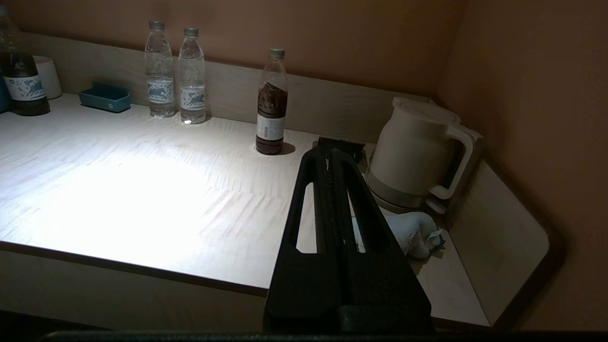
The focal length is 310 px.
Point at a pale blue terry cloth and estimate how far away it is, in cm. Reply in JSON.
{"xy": [416, 233], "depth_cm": 43.9}
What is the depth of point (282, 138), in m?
0.719
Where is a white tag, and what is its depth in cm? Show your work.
Pixel: (271, 126)
Edges: (257, 126), (283, 129)
Size in pixels = sqrt((283 - 257)^2 + (129 - 126)^2) = 26 px
True size ≈ 5.9 cm
Distance from the camera = focal length * true size / size in pixels = 310 * 5.9 / 26 = 70.3 cm
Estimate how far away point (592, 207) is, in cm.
31.1
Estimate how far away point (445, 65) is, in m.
0.728
